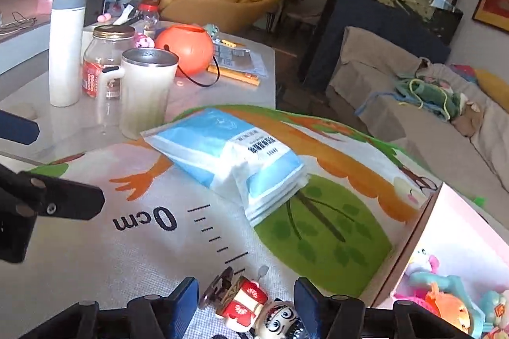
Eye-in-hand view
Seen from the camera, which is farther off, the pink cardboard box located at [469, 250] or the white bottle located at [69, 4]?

The white bottle

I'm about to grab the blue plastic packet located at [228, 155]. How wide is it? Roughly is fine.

About 3 inches

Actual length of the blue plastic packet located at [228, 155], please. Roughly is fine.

About 4 inches

